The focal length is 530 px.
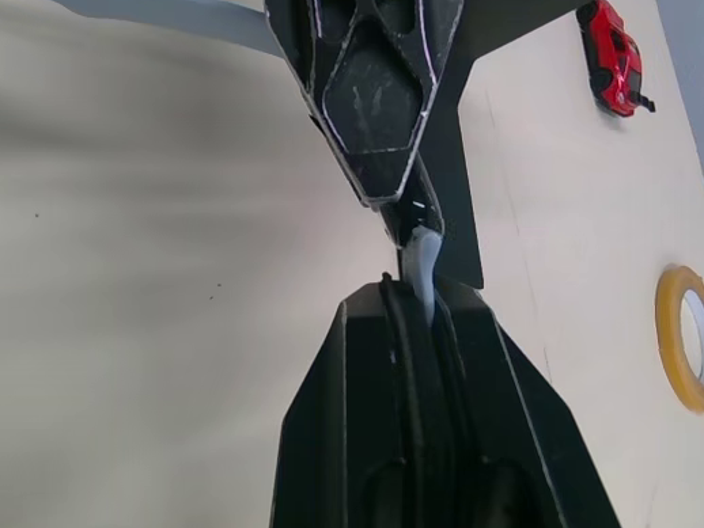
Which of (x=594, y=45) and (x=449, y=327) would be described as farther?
(x=594, y=45)

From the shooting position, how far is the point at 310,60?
71 millimetres

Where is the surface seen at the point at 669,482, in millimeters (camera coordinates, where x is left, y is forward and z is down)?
(-206, 352, 142)

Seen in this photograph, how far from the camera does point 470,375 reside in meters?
0.066

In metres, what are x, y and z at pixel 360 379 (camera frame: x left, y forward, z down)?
(-0.001, 0.066, 0.014)

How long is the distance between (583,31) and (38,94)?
1.331ft

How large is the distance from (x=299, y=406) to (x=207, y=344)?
0.092 m

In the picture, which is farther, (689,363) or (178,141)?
(689,363)

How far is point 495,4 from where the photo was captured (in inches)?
8.55

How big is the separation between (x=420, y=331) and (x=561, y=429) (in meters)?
0.020

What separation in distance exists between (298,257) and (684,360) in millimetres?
347

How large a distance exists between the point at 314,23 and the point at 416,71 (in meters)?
0.015

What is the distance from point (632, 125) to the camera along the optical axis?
1.461 feet

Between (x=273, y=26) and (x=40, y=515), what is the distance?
116 mm

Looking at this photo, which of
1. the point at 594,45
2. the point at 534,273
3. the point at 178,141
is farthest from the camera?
the point at 594,45

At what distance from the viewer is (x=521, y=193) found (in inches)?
11.57

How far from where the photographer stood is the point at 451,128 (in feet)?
0.854

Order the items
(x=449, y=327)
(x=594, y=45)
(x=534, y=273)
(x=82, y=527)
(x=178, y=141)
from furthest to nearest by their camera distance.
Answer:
(x=594, y=45), (x=534, y=273), (x=178, y=141), (x=82, y=527), (x=449, y=327)

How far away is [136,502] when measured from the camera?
0.133 metres

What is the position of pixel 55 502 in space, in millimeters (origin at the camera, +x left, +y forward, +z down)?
(67, 122, 54)

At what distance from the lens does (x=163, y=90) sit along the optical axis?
0.158 meters

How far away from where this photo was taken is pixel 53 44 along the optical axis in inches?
5.44

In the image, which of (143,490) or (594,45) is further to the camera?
(594,45)
